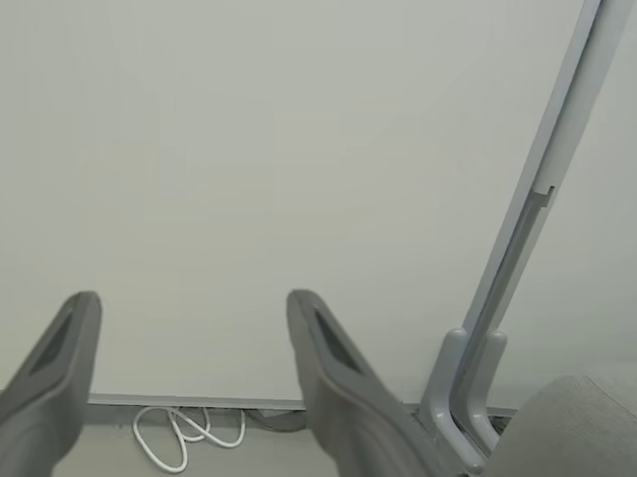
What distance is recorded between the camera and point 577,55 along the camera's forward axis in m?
0.809

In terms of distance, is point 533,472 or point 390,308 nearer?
point 533,472

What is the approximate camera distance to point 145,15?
0.588 meters

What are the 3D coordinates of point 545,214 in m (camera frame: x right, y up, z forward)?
(0.355, 0.036, 0.887)

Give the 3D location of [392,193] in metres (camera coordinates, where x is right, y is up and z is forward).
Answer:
(0.107, 0.066, 0.786)

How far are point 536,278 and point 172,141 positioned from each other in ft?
2.171

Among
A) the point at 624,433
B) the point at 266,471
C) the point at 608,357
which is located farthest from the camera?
the point at 608,357

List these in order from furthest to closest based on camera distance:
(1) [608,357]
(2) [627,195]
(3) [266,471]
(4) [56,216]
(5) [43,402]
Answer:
(1) [608,357], (2) [627,195], (3) [266,471], (4) [56,216], (5) [43,402]

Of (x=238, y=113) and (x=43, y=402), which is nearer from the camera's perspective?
(x=43, y=402)

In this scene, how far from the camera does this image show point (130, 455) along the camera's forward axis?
0.738 meters

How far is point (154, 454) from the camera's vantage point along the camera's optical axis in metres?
0.756

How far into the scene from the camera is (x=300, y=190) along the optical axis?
735 millimetres

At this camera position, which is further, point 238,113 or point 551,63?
point 551,63

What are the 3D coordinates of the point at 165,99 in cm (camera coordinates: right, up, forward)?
(-19.7, 18.1, 62.8)

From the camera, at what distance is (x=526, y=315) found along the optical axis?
96.2 centimetres

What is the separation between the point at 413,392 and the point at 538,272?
29.7 centimetres

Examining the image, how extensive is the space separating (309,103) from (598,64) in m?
0.435

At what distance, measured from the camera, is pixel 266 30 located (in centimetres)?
64.3

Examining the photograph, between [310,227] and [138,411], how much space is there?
458 millimetres

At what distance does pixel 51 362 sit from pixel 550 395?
0.697m

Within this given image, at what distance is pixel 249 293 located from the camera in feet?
2.516

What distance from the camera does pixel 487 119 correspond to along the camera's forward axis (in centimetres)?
79.3

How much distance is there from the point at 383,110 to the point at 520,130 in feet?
0.731
